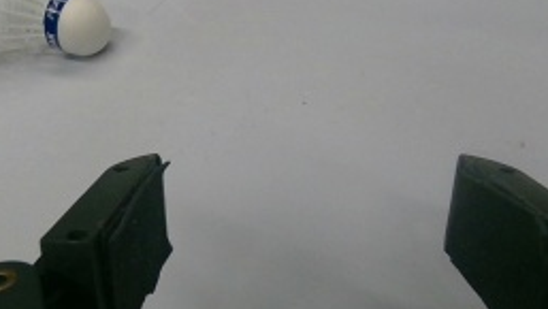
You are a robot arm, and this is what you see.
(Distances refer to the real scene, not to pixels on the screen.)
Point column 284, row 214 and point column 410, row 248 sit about 1.5 in from each other.
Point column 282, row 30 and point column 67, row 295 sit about 6.3 in from each other.
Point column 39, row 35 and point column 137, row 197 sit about 6.2 in from each other.
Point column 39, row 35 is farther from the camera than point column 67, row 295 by 5.4 in.
